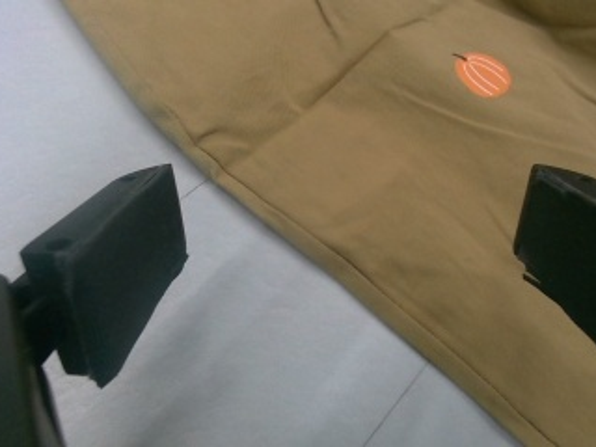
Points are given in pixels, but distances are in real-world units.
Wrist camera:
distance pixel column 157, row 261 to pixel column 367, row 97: 0.11 m.
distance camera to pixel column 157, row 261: 0.09 m.
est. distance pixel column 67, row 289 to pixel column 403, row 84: 0.14 m.
